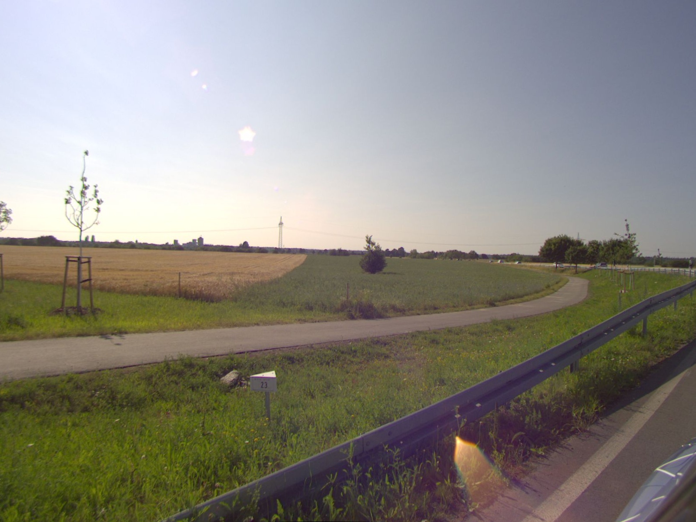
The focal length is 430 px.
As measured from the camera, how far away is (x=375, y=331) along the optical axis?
12449 millimetres

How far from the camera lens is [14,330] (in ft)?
30.2

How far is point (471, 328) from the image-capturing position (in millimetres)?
14301

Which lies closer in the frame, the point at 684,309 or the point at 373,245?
the point at 684,309

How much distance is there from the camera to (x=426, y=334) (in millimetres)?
12156

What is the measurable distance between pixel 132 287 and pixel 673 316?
2039 cm

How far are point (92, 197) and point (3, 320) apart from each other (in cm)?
550

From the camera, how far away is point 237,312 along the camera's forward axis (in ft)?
48.0

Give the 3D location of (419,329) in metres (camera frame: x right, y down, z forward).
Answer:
(2.09, 1.95, 12.91)

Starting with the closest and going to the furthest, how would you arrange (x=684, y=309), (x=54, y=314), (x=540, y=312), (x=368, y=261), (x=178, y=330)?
(x=178, y=330), (x=684, y=309), (x=54, y=314), (x=540, y=312), (x=368, y=261)

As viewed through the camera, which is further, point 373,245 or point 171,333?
point 373,245

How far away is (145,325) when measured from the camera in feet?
36.9

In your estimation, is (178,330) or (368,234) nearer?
(178,330)

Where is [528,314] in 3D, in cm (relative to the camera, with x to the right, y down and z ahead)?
(866, 245, 2130)

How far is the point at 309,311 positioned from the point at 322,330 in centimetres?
447

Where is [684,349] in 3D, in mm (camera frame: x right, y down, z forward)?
(5500, 1394, 7426)

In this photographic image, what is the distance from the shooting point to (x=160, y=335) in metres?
9.84

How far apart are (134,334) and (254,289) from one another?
11817mm

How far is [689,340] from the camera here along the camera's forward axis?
8126 mm

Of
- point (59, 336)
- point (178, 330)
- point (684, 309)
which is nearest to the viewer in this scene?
point (59, 336)

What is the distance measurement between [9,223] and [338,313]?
657 inches

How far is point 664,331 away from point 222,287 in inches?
668

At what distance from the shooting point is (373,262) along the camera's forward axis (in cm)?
7554
